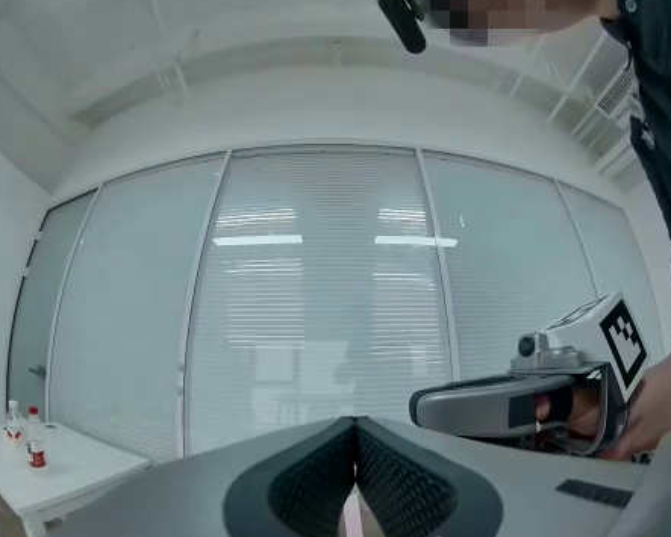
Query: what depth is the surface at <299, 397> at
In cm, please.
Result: 75.7cm.
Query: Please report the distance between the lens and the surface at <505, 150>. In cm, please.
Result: 132.9cm.
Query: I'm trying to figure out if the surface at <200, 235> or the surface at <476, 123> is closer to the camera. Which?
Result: The surface at <200, 235>.
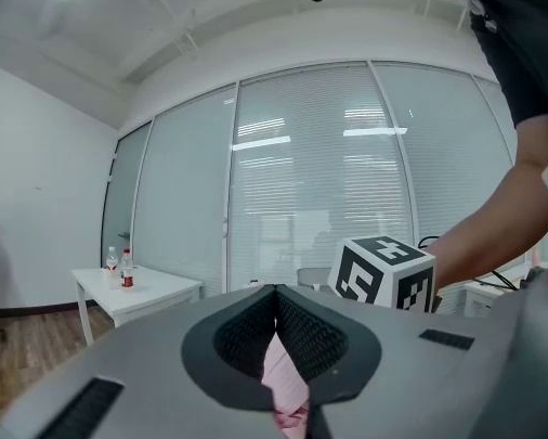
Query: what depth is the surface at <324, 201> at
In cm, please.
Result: 88.5cm.
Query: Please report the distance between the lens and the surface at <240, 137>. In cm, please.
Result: 107.1cm.
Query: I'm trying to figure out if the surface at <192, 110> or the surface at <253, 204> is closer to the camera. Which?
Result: The surface at <253, 204>.
